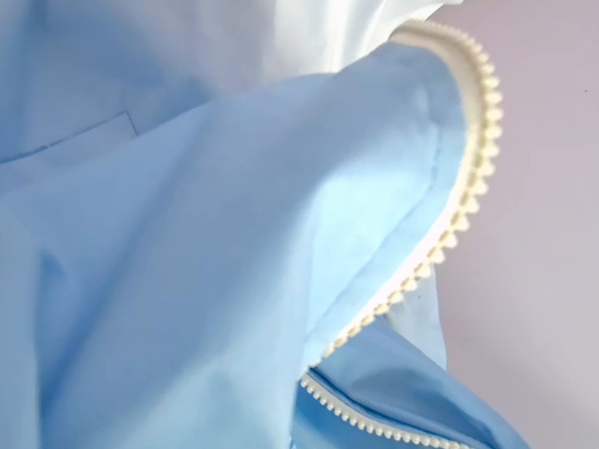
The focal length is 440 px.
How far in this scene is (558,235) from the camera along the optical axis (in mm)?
683

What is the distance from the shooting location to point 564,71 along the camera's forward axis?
691mm

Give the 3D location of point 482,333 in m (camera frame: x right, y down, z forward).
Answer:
(0.266, 0.158, 0.724)

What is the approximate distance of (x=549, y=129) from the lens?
27.38 inches

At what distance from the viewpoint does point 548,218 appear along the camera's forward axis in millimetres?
689

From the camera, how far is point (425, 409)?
161 mm

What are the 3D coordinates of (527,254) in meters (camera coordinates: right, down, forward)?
(0.309, 0.044, 0.700)

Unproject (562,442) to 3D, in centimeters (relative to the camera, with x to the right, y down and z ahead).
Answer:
(35.1, 28.5, 67.1)

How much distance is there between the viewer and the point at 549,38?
27.55 inches

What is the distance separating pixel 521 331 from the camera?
2.294 feet

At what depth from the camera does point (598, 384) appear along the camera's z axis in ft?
2.146

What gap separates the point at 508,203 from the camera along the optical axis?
713 mm
